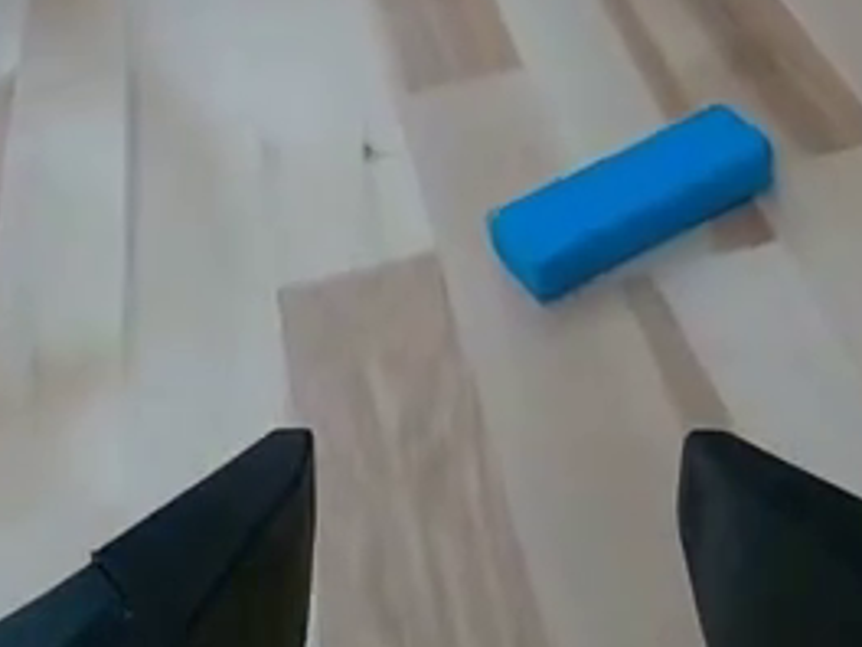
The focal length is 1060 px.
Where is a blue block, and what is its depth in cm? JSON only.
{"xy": [690, 174], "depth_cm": 27.4}
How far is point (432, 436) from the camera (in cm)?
25.3
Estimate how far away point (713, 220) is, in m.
0.284
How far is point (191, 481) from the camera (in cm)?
25.6
